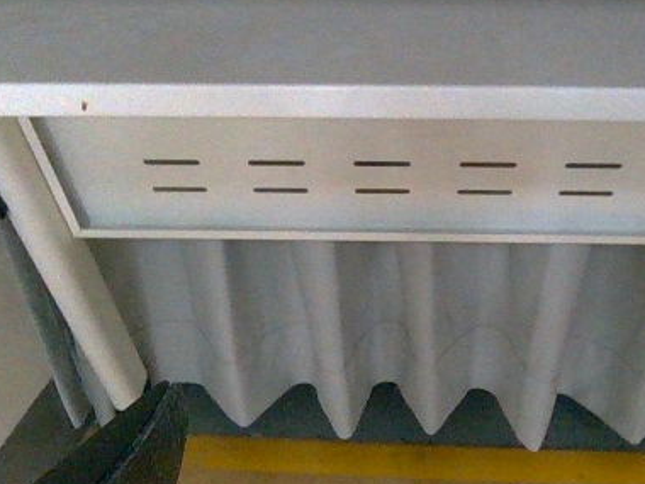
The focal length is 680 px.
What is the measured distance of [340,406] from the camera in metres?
0.759

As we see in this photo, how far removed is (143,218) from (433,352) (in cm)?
32.3

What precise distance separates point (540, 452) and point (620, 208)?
35.9cm

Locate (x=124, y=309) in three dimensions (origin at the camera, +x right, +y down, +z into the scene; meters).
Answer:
(-0.210, 0.073, 0.748)

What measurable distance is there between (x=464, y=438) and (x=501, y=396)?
0.309ft

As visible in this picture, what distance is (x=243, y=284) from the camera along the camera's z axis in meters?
0.714

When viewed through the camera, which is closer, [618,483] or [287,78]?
[287,78]

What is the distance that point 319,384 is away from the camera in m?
0.751

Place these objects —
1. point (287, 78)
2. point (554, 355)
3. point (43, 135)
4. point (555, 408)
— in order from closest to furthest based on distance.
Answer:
1. point (287, 78)
2. point (43, 135)
3. point (554, 355)
4. point (555, 408)

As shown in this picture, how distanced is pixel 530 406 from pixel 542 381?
4.0cm

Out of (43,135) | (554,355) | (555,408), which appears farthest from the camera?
(555,408)

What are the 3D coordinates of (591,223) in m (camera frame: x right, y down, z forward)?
(0.237, -0.016, 0.577)

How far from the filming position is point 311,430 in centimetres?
84.7

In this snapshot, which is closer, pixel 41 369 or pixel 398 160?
pixel 398 160

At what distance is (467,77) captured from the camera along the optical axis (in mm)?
364

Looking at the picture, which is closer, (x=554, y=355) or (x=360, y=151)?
(x=360, y=151)

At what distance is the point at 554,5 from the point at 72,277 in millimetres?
430

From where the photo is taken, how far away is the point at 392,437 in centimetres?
82.3

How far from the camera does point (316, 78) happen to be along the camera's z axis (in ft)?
1.209

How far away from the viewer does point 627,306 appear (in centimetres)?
70.5

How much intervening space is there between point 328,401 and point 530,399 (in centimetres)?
22.3

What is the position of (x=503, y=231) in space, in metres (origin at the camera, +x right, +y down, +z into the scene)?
(0.163, -0.009, 0.598)

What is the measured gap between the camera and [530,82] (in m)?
0.356
